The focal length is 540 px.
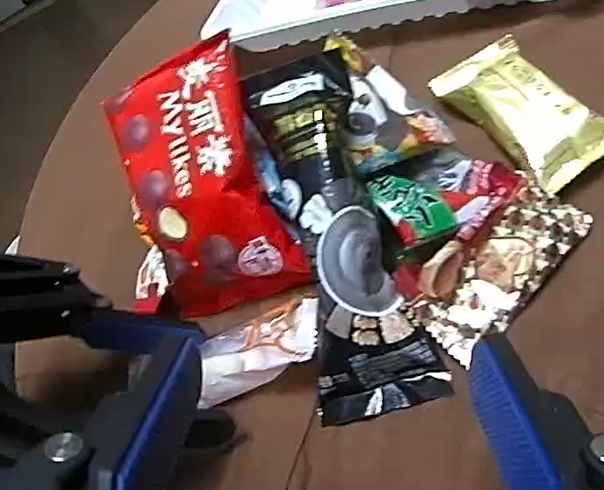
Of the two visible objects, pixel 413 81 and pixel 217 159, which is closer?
pixel 217 159

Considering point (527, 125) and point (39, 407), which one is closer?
point (39, 407)

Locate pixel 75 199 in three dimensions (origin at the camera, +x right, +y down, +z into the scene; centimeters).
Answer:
(-17.2, -3.2, 38.2)

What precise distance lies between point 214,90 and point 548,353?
167mm

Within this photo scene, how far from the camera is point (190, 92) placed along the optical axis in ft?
0.725

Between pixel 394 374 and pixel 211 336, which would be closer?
pixel 394 374

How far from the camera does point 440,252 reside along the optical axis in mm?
196

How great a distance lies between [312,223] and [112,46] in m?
2.041

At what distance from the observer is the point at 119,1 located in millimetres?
2213

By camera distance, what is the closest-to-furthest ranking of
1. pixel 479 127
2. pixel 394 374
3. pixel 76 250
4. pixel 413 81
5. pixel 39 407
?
pixel 39 407, pixel 394 374, pixel 479 127, pixel 413 81, pixel 76 250

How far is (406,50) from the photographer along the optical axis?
300 millimetres

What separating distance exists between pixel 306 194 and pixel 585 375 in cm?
12.4

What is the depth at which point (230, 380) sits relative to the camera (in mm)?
219

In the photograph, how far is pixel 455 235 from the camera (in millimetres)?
198

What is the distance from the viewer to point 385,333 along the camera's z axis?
19.7 cm

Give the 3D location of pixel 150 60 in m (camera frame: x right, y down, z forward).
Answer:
(-0.140, -0.166, 0.457)

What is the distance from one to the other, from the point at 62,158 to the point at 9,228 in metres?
1.356

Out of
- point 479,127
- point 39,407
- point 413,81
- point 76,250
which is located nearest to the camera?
point 39,407

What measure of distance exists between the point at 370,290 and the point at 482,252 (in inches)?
1.77

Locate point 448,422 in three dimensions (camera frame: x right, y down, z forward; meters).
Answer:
(0.051, 0.063, 0.178)

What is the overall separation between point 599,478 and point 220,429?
0.169 metres

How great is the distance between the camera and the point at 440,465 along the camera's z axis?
0.560 ft

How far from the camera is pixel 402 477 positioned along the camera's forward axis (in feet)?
0.572
